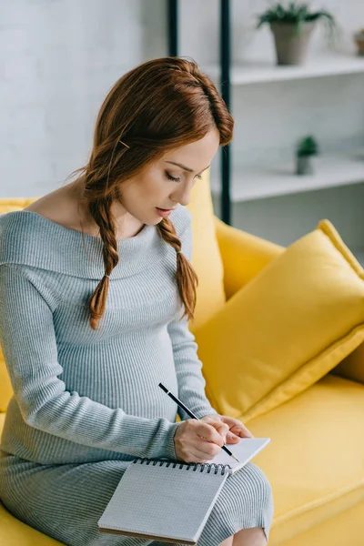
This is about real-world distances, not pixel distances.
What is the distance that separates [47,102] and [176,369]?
1.55 m

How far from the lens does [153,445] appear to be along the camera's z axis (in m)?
1.33

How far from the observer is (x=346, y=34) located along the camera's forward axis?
348cm

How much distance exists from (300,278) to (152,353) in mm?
560

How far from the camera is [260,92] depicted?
3355 mm

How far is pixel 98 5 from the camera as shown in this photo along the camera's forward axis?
2900 millimetres

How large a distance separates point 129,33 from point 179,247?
1661 mm

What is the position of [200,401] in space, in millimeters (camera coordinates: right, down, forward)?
(34, 237, 1565)

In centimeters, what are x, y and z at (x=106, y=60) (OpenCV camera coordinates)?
(-27, -74, 297)

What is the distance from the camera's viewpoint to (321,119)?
11.5ft

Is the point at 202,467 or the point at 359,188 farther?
the point at 359,188

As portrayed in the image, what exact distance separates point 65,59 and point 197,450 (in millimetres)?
1921

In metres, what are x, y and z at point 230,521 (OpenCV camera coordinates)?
(0.07, 0.37, 1.26)

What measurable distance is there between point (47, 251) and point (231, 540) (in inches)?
20.6

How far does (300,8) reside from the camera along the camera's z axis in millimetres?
3086

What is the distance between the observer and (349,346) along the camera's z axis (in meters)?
1.83

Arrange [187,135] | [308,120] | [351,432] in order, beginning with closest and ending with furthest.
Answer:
[187,135] < [351,432] < [308,120]

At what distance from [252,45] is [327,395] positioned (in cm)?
179

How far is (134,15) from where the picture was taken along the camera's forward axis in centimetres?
299

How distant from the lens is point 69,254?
4.47ft

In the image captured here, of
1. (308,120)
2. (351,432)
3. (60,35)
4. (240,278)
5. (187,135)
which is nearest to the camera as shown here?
(187,135)

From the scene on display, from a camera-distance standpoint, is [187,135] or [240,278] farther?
[240,278]

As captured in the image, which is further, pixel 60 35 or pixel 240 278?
pixel 60 35
